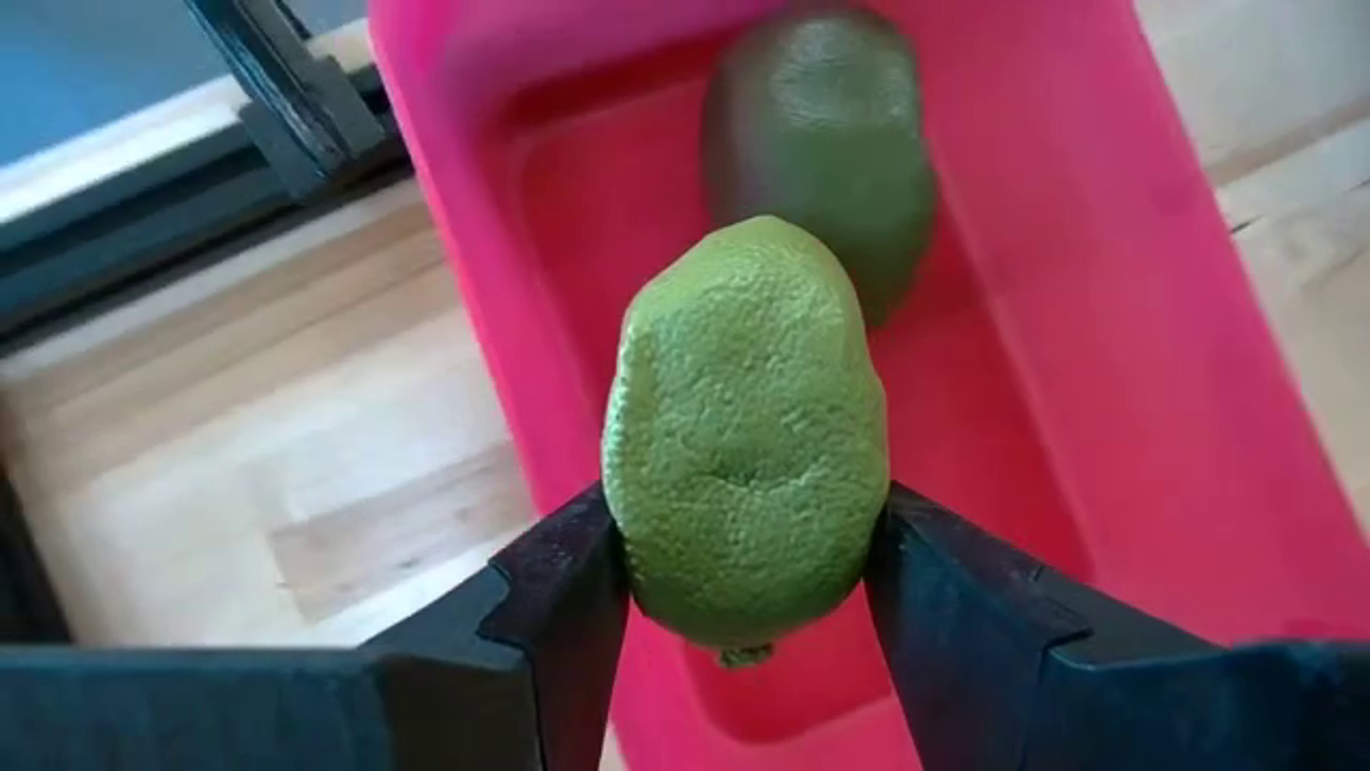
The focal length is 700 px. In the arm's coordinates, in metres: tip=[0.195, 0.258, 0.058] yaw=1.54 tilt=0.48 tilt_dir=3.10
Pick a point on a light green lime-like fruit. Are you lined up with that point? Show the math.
Light green lime-like fruit: at (746, 429)
Going straight down, the gripper lands at: (753, 512)
Offset right in the image ≈ -0.003 m
Offset up in the image ≈ 0.011 m
Image right, in the arm's axes = (cos(yaw), sin(yaw)) = (cos(1.54), sin(1.54)) = (0.031, 1.000)
Image up, in the arm's axes = (-sin(yaw), cos(yaw)) = (-1.000, 0.031)
Move = offset right × image right + offset up × image up = -0.003 × (0.031, 1.000) + 0.011 × (-1.000, 0.031) = (-0.011, -0.003) m
New position = tip + move = (0.195, 0.258) + (-0.011, -0.003) = (0.184, 0.255) m
Length of the move = √((-0.011)² + (-0.003)²) = 0.011 m
Lined up (within 0.02 m)? 0.011 < 0.02, so yes
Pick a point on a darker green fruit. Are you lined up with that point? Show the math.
Darker green fruit: at (825, 148)
Going straight down, the gripper lands at: (753, 512)
Offset right in the image ≈ 0.016 m
Offset up in the image ≈ 0.070 m
Image right, in the arm's axes = (cos(yaw), sin(yaw)) = (cos(1.54), sin(1.54)) = (0.031, 1.000)
Image up, in the arm's axes = (-sin(yaw), cos(yaw)) = (-1.000, 0.031)
Move = offset right × image right + offset up × image up = 0.016 × (0.031, 1.000) + 0.070 × (-1.000, 0.031) = (-0.070, 0.018) m
New position = tip + move = (0.195, 0.258) + (-0.070, 0.018) = (0.125, 0.276) m
Length of the move = √((-0.070)² + 0.018²) = 0.072 m
Lined up (within 0.02 m)? 0.072 ≥ 0.02, so no
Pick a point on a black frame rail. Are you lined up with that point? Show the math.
Black frame rail: at (300, 97)
Going straight down, the gripper lands at: (753, 512)
Offset right in the image ≈ -0.100 m
Offset up in the image ≈ 0.092 m
Image right, in the arm's axes = (cos(yaw), sin(yaw)) = (cos(1.54), sin(1.54)) = (0.031, 1.000)
Image up, in the arm's axes = (-sin(yaw), cos(yaw)) = (-1.000, 0.031)
Move = offset right × image right + offset up × image up = -0.100 × (0.031, 1.000) + 0.092 × (-1.000, 0.031) = (-0.095, -0.097) m
New position = tip + move = (0.195, 0.258) + (-0.095, -0.097) = (0.100, 0.161) m
Length of the move = √((-0.095)² + (-0.097)²) = 0.136 m
Lined up (within 0.02 m)? 0.136 ≥ 0.02, so no
